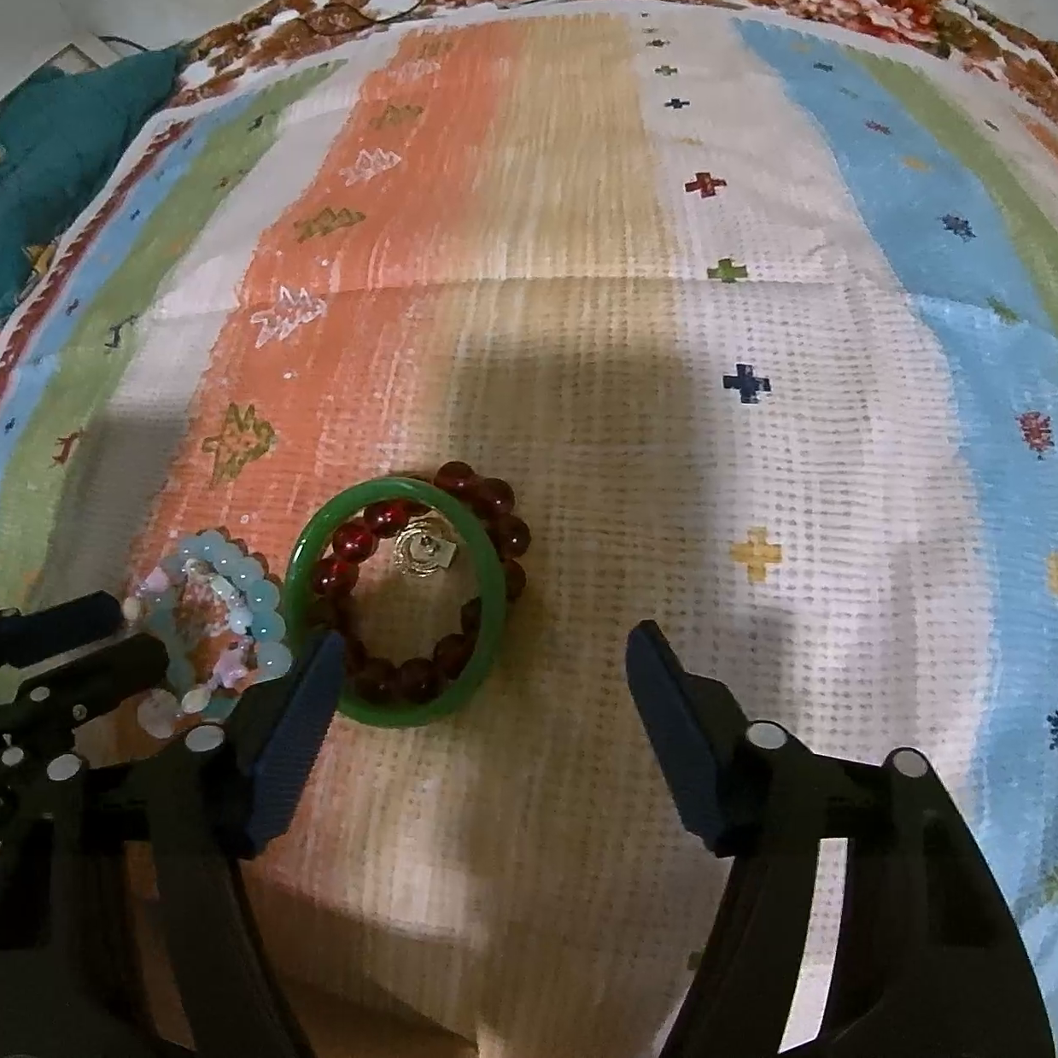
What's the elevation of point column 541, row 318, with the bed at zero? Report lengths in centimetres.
Its height is 0.0 centimetres.
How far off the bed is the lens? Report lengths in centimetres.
The camera is at 14.4 centimetres.
